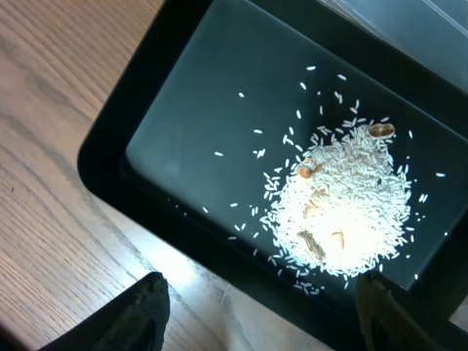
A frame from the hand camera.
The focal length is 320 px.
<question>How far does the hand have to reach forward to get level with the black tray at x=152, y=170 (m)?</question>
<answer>Roughly 0.158m ahead of the tips.</answer>
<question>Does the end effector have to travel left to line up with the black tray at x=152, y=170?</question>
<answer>yep</answer>
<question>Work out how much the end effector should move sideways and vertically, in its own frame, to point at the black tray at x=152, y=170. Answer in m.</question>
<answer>Go 0.085m left and 0.035m down.</answer>
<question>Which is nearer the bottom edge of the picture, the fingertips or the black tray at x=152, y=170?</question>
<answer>The fingertips are nearer the bottom of the picture than the black tray at x=152, y=170.</answer>
